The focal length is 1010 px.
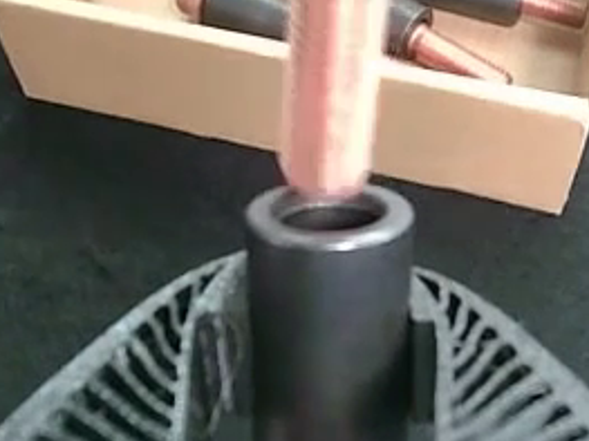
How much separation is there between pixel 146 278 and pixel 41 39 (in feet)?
0.230

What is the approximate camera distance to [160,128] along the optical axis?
0.983ft

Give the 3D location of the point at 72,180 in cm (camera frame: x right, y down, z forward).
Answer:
(-6.3, -1.2, 29.2)

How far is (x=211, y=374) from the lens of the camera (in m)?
0.117

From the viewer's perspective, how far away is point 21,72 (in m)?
0.290

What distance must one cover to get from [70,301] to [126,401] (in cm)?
16.9

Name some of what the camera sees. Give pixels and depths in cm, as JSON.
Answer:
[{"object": "sleeve", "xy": [332, 368], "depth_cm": 11.9}]

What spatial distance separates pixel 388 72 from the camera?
0.252 meters

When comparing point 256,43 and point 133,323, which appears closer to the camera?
point 133,323

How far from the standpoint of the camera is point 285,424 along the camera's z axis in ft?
0.405

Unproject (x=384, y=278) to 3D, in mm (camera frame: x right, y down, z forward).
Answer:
(10, 7, 117)

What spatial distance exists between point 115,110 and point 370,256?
191 mm

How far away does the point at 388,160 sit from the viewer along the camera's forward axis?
281 millimetres

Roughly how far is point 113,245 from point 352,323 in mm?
171

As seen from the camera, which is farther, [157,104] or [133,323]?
[157,104]

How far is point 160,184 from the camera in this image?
0.947 ft

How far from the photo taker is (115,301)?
26.7cm
